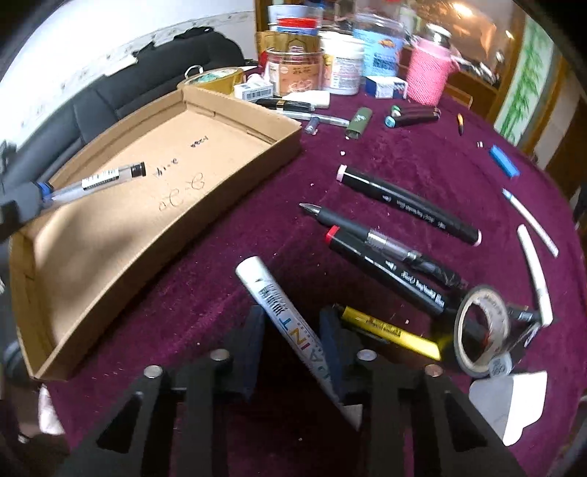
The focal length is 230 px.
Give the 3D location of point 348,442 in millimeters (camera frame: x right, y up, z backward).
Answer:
(34, -109, -92)

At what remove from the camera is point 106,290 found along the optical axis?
95 mm

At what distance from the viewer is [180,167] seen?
0.191 m

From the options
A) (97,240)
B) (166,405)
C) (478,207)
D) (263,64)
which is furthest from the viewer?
(263,64)

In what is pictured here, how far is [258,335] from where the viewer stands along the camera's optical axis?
0.096m

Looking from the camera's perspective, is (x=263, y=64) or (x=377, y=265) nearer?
(x=377, y=265)

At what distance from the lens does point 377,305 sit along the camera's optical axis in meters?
0.134

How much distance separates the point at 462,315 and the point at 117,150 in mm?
379

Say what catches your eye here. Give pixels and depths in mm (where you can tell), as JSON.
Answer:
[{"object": "red-ended black marker", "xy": [385, 272], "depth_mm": 131}, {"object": "black pen", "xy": [367, 231], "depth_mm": 146}, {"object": "blue block", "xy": [505, 161]}, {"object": "green lighter", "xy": [360, 123], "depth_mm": 231}, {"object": "pink knitted cup", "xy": [429, 70]}, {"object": "yellow marker", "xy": [389, 330], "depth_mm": 118}]

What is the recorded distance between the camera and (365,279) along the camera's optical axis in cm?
14.3

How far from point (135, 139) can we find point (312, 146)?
9.10 inches

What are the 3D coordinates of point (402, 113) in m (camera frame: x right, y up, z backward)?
(0.167, 0.207, -0.257)

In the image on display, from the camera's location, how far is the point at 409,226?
166 mm

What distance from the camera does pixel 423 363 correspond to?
4.45 inches

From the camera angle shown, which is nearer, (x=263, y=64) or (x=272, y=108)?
(x=272, y=108)

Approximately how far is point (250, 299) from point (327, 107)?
0.274 metres

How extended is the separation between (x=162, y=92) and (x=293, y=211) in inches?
47.20

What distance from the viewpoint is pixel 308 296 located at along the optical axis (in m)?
0.138
